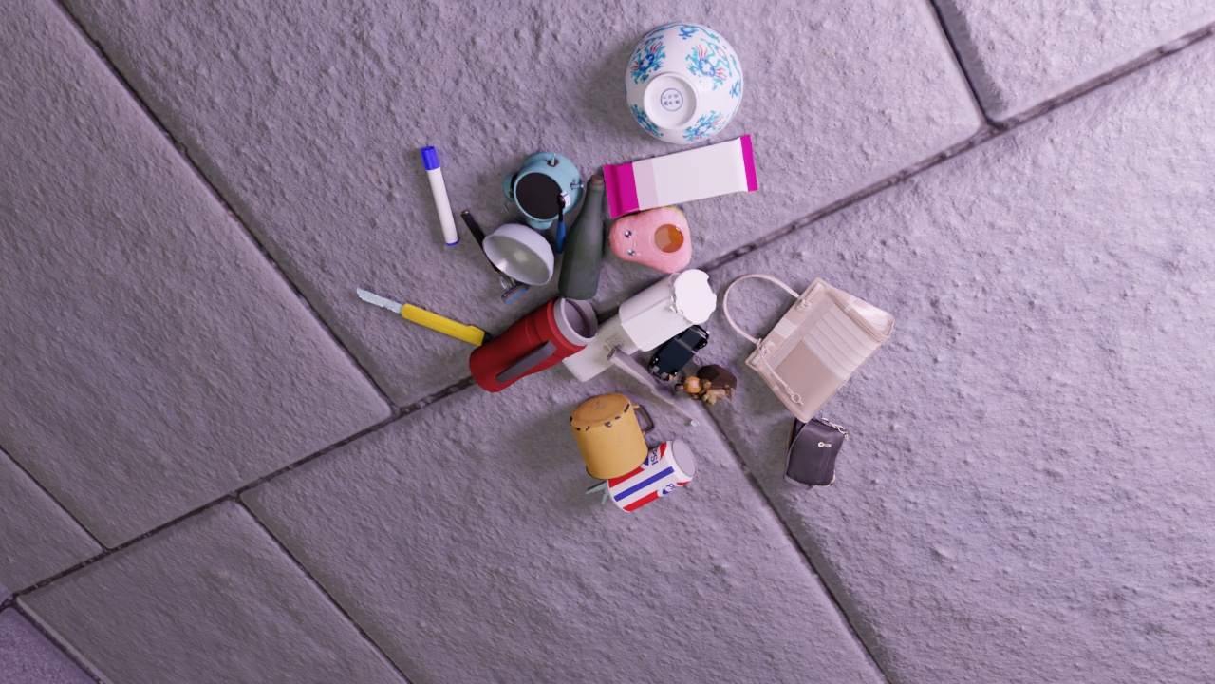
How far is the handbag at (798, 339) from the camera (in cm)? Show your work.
Opposite edges: (736, 279), (845, 382)
Physical size across the view ~ 20.2 cm
Size in the image = sqrt((845 - 736)**2 + (382 - 279)**2) = 150 px
Focal length ~ 870 px
Distance from the camera = focal length * physical size / size in the image = 870 * 20.2 / 150 = 117.2 cm
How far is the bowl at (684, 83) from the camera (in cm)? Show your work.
Opposite edges: (684, 23), (684, 144)
Physical size across the view ~ 14.2 cm
Size in the image = 144 - 23 = 121 px
Distance from the camera = focal length * physical size / size in the image = 870 * 14.2 / 121 = 102.1 cm
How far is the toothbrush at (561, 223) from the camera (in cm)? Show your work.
Opposite edges: (562, 193), (560, 253)
Physical size across the view ~ 7.9 cm
Size in the image = sqrt((562 - 560)**2 + (253 - 193)**2) = 60 px
Distance from the camera = focal length * physical size / size in the image = 870 * 7.9 / 60 = 114.5 cm
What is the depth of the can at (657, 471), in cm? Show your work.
Opposite edges: (610, 496), (693, 454)
Physical size across the view ~ 14.4 cm
Size in the image = sqrt((693 - 610)**2 + (496 - 454)**2) = 93 px
Distance from the camera = focal length * physical size / size in the image = 870 * 14.4 / 93 = 134.7 cm
